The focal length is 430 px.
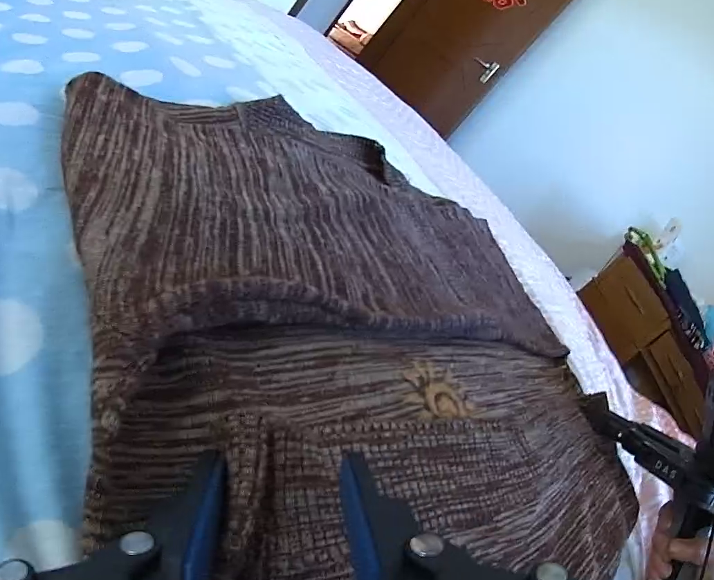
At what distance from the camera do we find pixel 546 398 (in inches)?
11.51

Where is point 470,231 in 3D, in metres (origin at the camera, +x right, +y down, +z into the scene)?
(0.110, -0.058, 0.399)

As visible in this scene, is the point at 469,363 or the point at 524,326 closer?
the point at 469,363

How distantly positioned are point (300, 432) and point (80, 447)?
0.227 ft

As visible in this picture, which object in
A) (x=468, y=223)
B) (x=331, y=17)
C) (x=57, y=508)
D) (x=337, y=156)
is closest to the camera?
(x=57, y=508)

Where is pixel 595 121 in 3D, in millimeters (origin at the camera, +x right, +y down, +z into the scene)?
(1302, -941, 1903)

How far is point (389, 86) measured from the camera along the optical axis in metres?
2.55

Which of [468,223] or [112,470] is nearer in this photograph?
[112,470]

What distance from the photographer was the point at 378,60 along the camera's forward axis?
2572 millimetres

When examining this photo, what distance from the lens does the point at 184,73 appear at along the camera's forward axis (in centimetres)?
28.7

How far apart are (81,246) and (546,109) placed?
247.6 centimetres

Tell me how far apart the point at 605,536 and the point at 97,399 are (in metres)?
0.30

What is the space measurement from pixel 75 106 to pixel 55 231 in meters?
0.08

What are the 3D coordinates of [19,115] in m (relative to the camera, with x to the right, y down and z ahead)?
(-0.165, -0.101, 0.156)

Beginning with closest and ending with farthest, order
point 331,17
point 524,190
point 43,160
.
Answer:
point 43,160
point 524,190
point 331,17

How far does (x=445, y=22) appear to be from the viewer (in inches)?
88.44

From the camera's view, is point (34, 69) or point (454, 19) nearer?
point (34, 69)

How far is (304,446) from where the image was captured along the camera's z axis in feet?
0.42

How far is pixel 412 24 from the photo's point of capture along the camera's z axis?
2388mm

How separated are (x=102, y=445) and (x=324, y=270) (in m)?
0.13

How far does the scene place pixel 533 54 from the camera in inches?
80.85

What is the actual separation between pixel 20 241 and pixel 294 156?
0.558 feet

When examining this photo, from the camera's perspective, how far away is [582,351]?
482mm
